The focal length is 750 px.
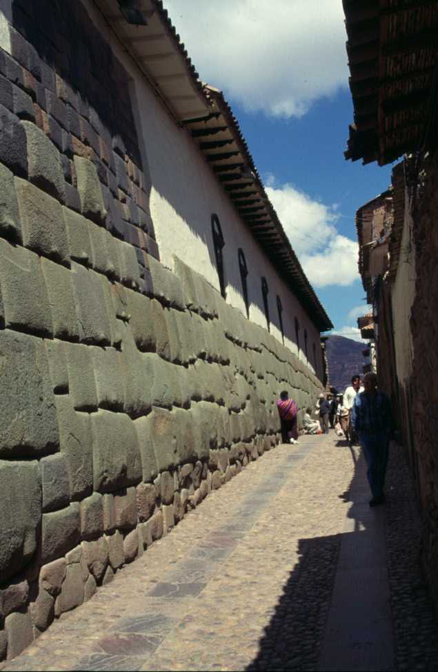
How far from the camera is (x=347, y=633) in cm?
388

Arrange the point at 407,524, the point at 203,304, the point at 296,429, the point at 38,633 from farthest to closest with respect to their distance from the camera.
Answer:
the point at 296,429
the point at 203,304
the point at 407,524
the point at 38,633

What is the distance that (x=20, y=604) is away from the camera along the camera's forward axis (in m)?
3.92

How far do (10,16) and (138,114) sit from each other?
10.7 feet

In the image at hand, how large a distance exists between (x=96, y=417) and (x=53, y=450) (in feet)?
2.53

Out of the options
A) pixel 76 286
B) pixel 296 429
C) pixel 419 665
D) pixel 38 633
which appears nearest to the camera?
pixel 419 665

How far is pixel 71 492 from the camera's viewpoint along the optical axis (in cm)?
466

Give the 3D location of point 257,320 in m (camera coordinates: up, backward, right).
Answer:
(0.32, -15.68, 0.81)

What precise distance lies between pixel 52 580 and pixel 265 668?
1.45 m

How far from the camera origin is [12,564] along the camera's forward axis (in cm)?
387

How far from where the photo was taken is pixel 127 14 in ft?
23.2

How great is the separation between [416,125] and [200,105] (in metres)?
5.78

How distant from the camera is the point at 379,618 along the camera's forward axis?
4.09m

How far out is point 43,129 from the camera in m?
5.20

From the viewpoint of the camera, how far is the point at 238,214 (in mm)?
14719

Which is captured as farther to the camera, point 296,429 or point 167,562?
point 296,429

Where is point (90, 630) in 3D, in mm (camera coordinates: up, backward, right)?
(-1645, -4160, -719)

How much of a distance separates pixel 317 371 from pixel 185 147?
75.0 feet

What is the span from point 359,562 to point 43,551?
2.32 meters

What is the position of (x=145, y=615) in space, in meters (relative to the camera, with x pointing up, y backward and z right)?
(-1.64, -4.38, -0.43)

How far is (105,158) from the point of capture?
6574 millimetres

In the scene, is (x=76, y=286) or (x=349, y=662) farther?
(x=76, y=286)

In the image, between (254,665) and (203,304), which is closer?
(254,665)
